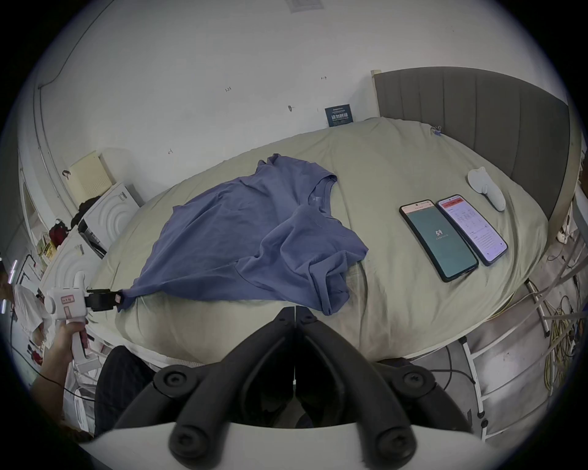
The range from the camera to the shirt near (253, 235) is 35.4 cm.
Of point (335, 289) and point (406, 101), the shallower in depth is point (335, 289).
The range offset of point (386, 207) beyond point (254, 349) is 24.1 cm.
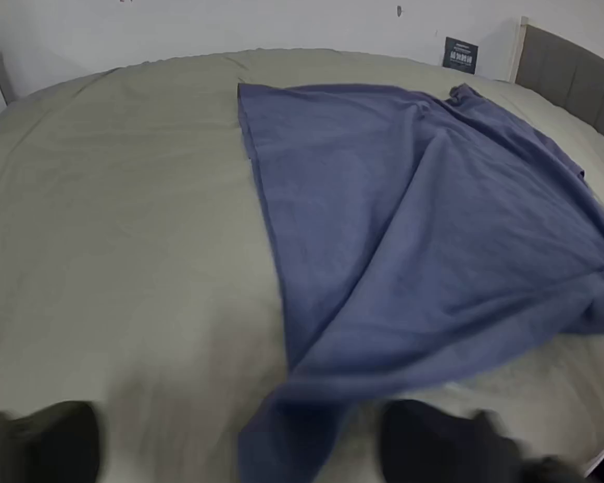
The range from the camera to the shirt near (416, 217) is 23.1 cm.
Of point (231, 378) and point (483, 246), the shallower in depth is point (231, 378).
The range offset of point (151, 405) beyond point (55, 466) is 8.4 cm.
